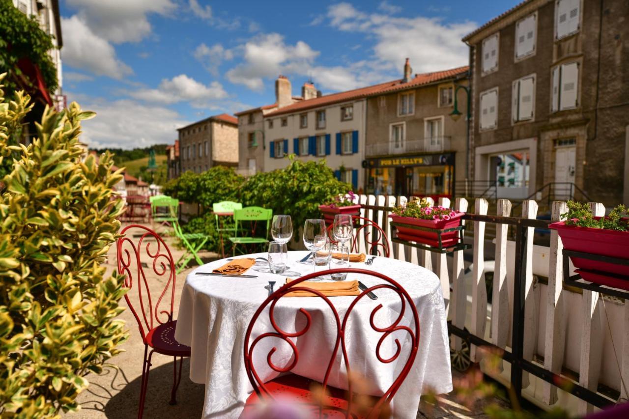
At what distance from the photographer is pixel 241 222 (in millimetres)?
7137

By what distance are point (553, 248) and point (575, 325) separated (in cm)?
46

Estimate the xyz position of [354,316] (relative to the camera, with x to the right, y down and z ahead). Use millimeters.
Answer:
(168, 454, 1629)

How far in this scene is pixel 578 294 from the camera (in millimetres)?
2170

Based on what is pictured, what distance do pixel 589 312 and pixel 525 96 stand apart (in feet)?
55.0

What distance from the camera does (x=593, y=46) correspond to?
13.4 m

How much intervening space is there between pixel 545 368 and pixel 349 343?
1.39 meters

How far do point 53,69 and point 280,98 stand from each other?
24.3 meters

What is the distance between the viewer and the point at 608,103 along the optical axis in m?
13.0

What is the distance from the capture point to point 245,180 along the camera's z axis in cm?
872

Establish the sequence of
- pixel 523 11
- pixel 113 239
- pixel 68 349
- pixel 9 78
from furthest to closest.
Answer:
1. pixel 523 11
2. pixel 9 78
3. pixel 113 239
4. pixel 68 349

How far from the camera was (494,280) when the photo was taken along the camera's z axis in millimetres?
2646

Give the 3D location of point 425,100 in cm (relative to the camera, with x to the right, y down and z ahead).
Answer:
(657, -644, 2267)

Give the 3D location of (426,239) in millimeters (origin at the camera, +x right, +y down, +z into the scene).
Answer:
(844, 225, 2875)

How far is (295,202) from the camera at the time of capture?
5.92 m

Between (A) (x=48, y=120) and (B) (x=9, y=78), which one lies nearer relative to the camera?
(A) (x=48, y=120)

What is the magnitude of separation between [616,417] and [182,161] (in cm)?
4868

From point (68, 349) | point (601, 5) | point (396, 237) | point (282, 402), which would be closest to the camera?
point (68, 349)

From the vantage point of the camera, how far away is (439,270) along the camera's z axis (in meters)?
3.15

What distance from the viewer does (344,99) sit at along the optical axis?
26.1 metres

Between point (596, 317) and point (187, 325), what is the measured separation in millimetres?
2140

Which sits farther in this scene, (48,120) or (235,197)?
(235,197)

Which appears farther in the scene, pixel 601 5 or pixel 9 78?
pixel 601 5
